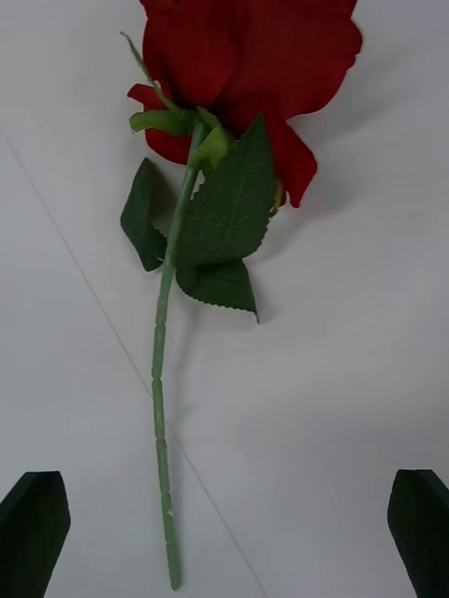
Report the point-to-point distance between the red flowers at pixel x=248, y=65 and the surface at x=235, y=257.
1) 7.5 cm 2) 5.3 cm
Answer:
1
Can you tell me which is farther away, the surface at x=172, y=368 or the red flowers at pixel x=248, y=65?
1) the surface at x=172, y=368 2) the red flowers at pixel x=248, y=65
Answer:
1
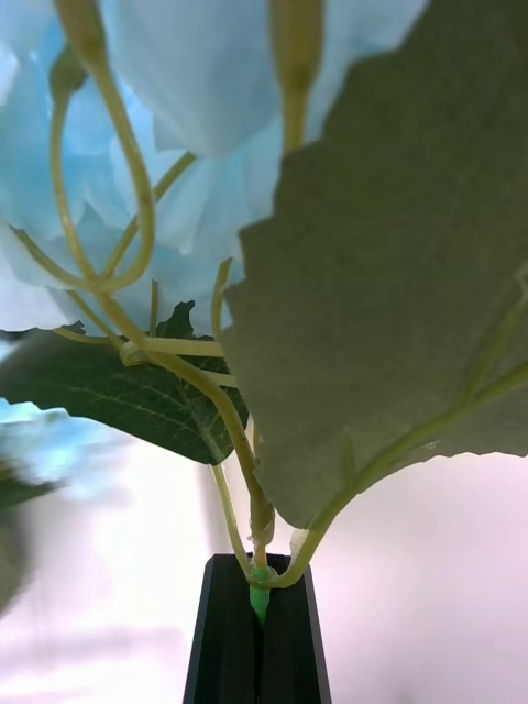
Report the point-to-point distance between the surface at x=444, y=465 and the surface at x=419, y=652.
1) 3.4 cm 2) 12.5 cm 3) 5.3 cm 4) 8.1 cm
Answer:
2
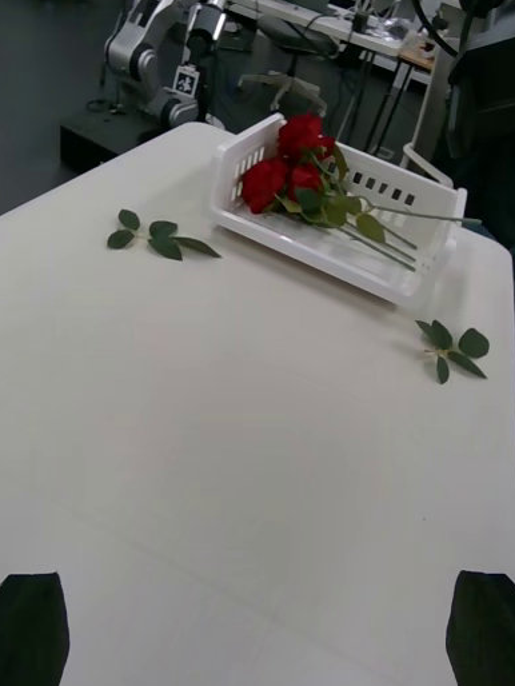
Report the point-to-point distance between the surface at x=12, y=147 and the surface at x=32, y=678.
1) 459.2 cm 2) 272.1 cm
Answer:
2
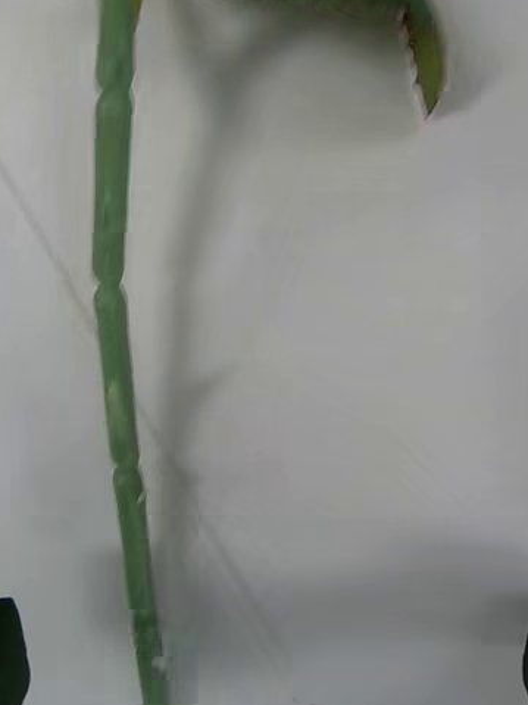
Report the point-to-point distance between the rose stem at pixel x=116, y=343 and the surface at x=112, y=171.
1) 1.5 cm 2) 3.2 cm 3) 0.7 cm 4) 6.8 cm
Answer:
2
